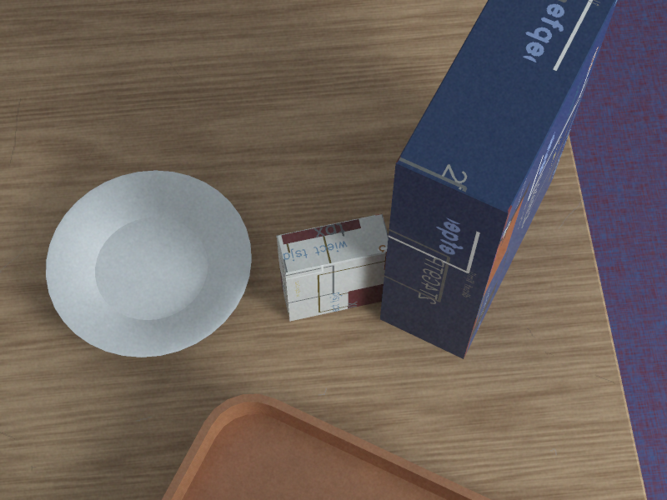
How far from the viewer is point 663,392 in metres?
1.442

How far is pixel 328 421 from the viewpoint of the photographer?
2.458ft

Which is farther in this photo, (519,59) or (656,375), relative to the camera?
(656,375)

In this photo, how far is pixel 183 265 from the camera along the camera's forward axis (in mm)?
793

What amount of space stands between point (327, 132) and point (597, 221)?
793mm

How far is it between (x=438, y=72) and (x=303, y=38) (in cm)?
10.7

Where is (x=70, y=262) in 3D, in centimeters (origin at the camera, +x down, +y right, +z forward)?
(0.8, -18.2, 78.5)

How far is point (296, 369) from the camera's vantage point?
30.09 inches

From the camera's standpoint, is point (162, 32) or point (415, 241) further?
point (162, 32)

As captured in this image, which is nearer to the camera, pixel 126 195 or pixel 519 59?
pixel 519 59

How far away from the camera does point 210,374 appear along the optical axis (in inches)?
30.03

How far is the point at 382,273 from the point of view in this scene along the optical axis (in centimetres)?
74.1

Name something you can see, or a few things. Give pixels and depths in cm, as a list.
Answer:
- plate (148, 263): 79.3 cm

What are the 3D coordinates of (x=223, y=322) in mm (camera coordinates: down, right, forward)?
(48, -74, 761)

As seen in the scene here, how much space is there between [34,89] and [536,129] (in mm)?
432

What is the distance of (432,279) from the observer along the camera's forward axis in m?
0.681

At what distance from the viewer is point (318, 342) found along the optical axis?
0.772 meters

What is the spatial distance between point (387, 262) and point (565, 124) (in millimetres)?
137
